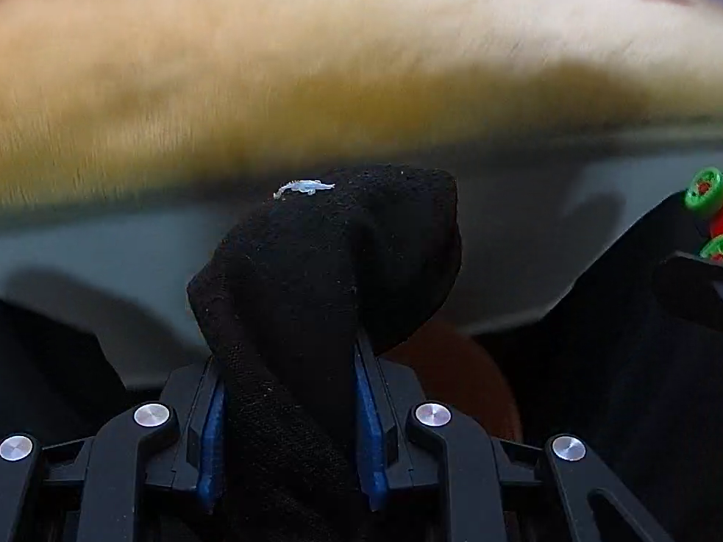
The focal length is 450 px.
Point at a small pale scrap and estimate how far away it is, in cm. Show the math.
Position in the image: (310, 187)
Opposite edges: (277, 191), (330, 184)
Apparent size = √((330 - 277)² + (191 - 184)²) = 53 px
True size ≈ 1.4 cm
Distance from the camera = focal length × true size / apparent size = 450 × 1.4 / 53 = 11.9 cm
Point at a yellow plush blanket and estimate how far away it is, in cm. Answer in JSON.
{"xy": [207, 21], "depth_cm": 20.3}
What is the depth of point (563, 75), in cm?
19.8
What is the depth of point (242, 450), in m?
0.086
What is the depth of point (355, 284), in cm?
9.9
